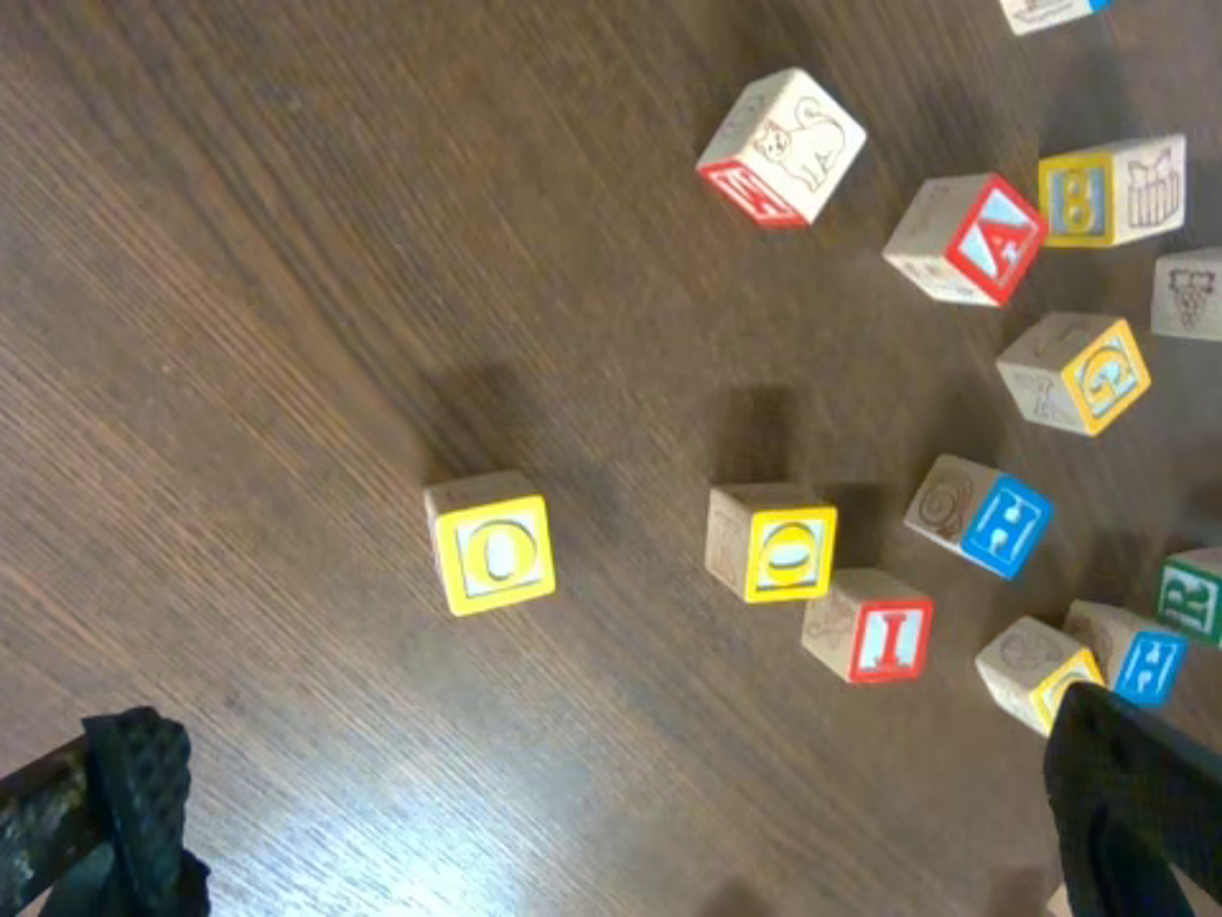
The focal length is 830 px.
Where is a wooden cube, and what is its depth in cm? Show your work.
Location: (785, 143)
Endpoints: (729, 113), (837, 185)
Apparent size = √((837 - 729)² + (185 - 113)²) = 130 px
Actual size ≈ 3.8 cm
Distance = focal length × actual size / apparent size = 830 × 3.8 / 130 = 24.3 cm
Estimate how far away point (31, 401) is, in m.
0.214
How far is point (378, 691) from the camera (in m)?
0.262
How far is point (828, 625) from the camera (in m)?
0.291
